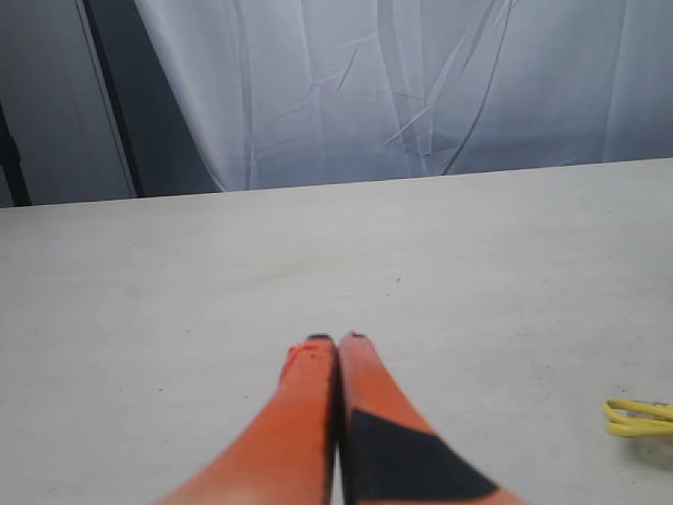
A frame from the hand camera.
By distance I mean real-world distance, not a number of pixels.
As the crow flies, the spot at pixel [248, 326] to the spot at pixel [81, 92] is seventy-one centimetres.
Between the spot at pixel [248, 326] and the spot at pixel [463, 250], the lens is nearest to the spot at pixel [248, 326].
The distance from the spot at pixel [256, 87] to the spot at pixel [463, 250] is thirty-eight centimetres.
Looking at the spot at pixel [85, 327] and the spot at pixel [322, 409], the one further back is the spot at pixel [85, 327].
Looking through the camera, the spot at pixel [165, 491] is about thirty-two centimetres away.
